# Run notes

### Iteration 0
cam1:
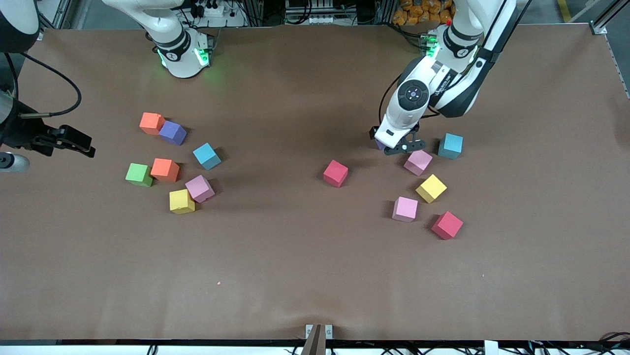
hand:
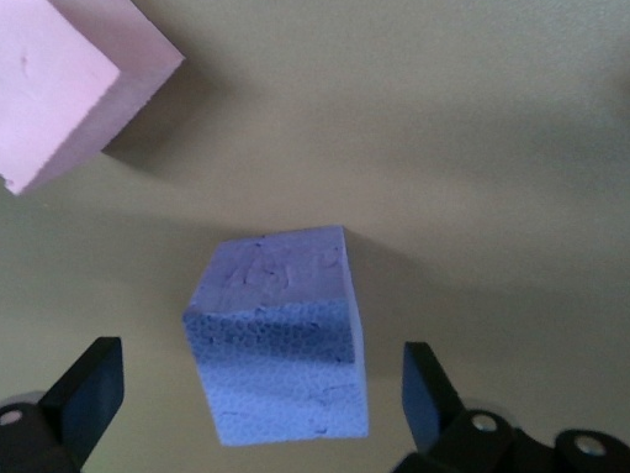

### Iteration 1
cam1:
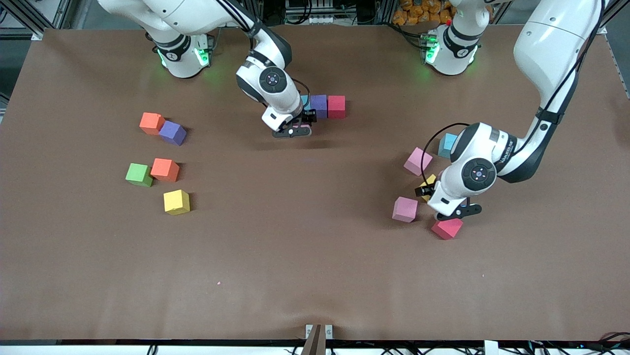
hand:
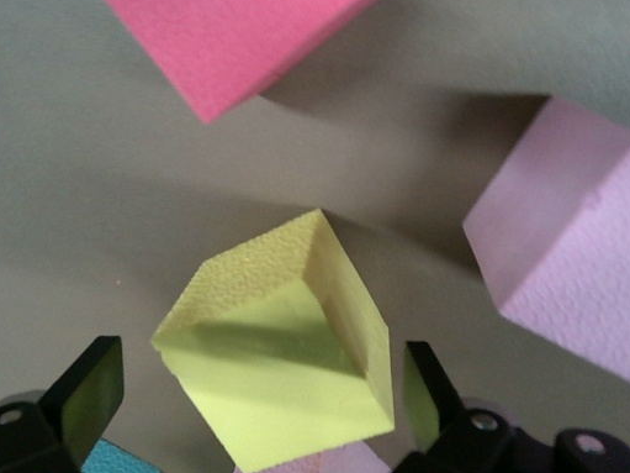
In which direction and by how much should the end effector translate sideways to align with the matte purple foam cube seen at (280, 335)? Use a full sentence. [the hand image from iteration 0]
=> The TCP must translate sideways to align with the matte purple foam cube seen at (280, 335), by 6 mm to the right.
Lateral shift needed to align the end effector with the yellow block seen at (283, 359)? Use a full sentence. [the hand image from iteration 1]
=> In the left-right direction, the yellow block seen at (283, 359) is displaced from the claw by 7 mm to the right.
